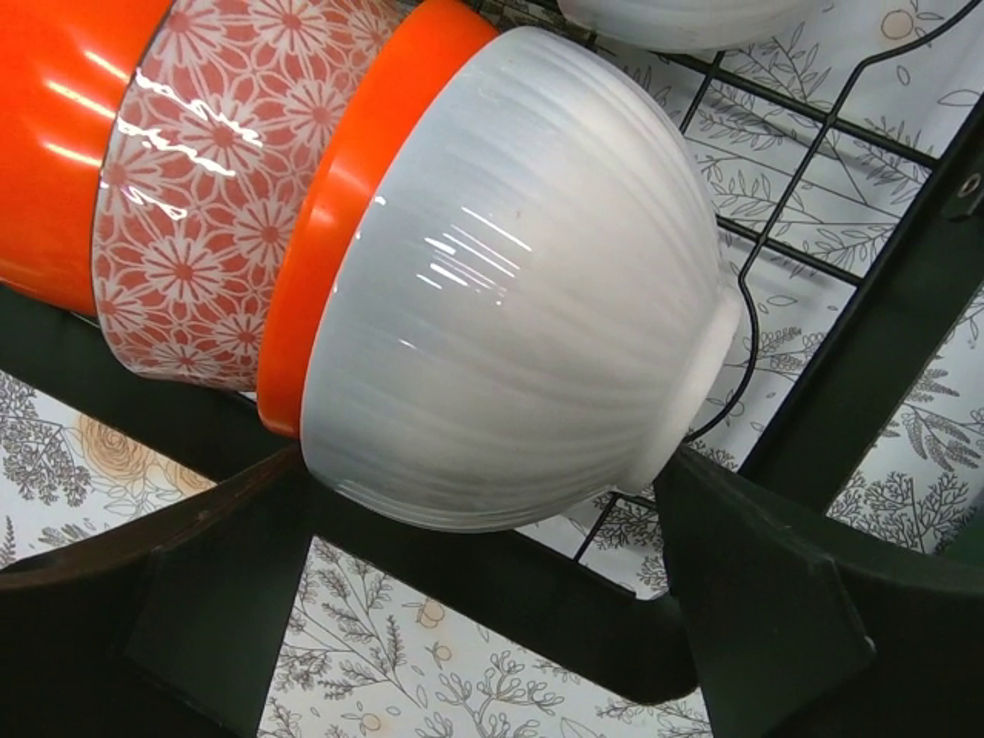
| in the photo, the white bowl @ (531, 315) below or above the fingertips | above |
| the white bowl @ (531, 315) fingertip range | 6.0 cm |
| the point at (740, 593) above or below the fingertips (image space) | below |
